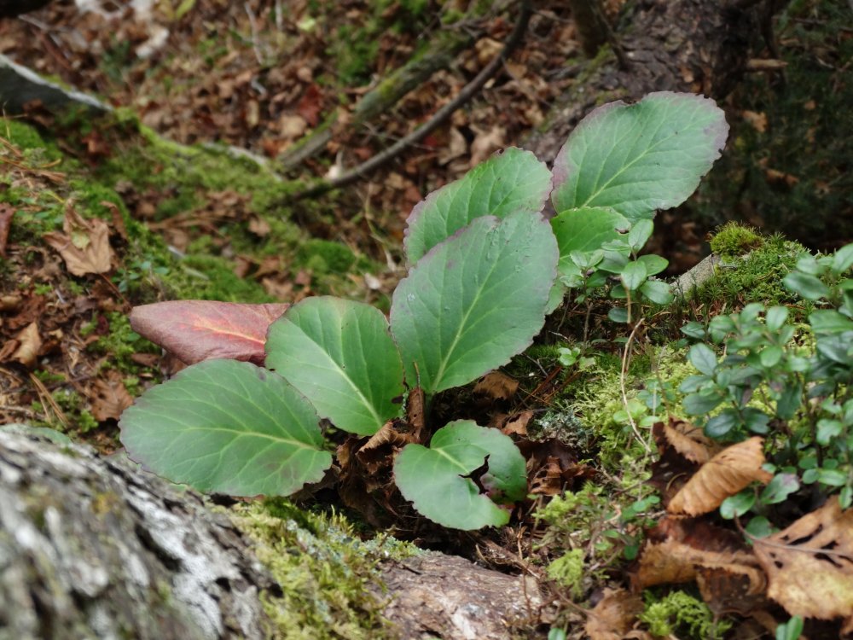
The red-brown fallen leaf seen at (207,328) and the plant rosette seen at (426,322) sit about 13.5 centimetres from each other.
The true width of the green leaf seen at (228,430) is 6.8 centimetres.
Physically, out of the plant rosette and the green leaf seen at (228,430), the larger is the plant rosette.
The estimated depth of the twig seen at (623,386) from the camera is 52.8 centimetres.
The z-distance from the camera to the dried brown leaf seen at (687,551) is 44.6 centimetres.
